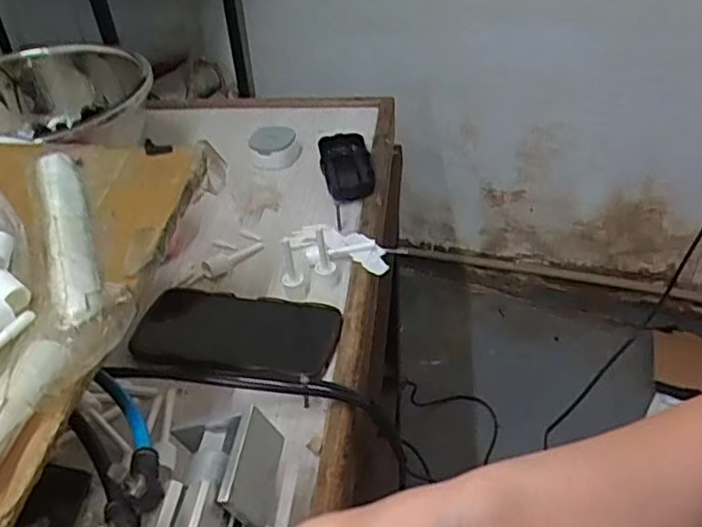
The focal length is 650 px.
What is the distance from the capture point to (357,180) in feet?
2.353

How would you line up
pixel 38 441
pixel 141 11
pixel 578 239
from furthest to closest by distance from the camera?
pixel 578 239 → pixel 141 11 → pixel 38 441

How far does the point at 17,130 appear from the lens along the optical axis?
0.774 m

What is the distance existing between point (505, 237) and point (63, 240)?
53.57 inches

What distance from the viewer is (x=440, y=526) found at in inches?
10.58

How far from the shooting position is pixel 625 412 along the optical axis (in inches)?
54.20

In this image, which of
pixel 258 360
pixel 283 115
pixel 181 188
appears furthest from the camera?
pixel 283 115

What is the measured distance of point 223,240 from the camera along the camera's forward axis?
670 millimetres

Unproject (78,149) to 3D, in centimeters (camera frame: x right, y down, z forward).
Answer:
(-20.7, -8.7, 49.8)

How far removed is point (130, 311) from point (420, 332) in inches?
48.41

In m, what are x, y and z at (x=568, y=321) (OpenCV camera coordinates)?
(0.548, 0.146, 1.651)

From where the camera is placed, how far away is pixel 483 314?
5.233ft

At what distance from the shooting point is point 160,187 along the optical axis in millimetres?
453

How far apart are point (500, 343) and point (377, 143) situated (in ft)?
2.758

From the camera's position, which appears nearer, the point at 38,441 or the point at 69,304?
the point at 38,441

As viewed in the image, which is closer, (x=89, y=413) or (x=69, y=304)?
(x=69, y=304)

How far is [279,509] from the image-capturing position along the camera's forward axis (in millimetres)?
431

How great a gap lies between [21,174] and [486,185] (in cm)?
123.6

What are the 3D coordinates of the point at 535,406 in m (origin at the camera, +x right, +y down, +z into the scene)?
(0.394, 0.306, 1.398)

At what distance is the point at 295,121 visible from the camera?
0.856 metres

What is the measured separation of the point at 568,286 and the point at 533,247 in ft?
0.414

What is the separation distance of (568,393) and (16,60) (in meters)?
1.199
